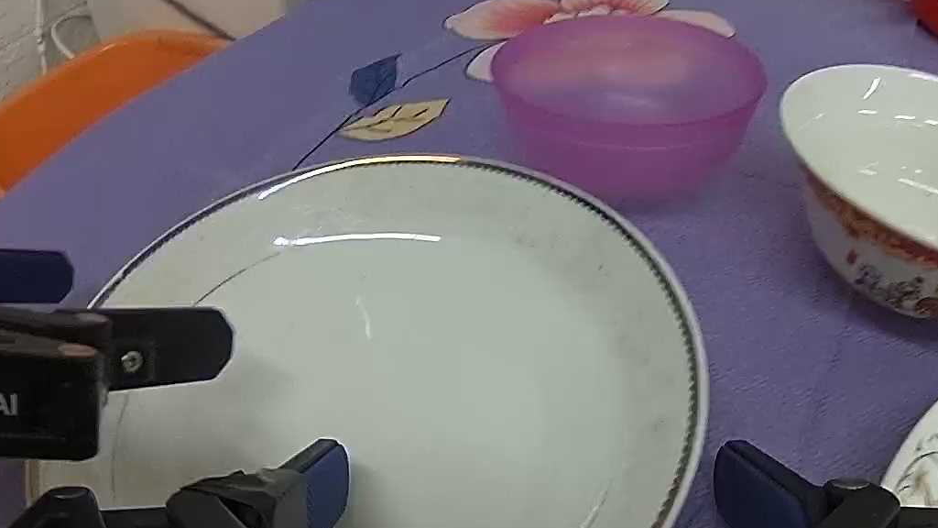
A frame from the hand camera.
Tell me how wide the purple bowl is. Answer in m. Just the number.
0.083

